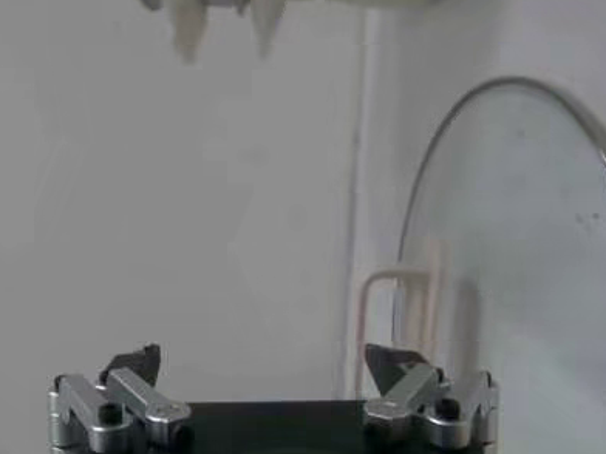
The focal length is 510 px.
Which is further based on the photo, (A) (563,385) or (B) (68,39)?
(B) (68,39)

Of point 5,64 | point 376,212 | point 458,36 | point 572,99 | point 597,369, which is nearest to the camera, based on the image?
point 597,369

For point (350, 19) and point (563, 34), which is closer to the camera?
point (563, 34)

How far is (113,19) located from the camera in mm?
625

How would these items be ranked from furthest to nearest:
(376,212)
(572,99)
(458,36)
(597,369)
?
(376,212)
(458,36)
(572,99)
(597,369)

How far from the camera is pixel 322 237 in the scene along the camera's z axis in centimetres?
67.3

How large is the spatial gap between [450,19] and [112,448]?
345mm

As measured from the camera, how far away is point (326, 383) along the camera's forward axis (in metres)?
0.686

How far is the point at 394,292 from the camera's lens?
1.495 ft

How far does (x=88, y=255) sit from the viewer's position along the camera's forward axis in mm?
643

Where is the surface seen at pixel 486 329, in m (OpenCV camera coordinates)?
(0.096, 0.055, 0.284)

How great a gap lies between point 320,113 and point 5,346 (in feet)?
1.722

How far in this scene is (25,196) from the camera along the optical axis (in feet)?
2.064

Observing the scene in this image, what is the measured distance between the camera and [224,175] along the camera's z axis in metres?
0.655

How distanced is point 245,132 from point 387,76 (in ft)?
0.655

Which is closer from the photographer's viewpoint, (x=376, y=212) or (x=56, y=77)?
(x=376, y=212)

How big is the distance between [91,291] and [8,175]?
0.619 ft

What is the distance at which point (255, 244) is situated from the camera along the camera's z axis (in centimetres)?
66.5

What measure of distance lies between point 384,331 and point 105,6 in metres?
0.518

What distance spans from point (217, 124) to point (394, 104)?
0.248 meters

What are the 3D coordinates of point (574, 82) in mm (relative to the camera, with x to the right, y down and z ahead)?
(111, -60, 226)

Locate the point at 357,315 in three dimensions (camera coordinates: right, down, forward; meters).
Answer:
(0.062, 0.105, 0.611)

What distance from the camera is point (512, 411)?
25.4cm
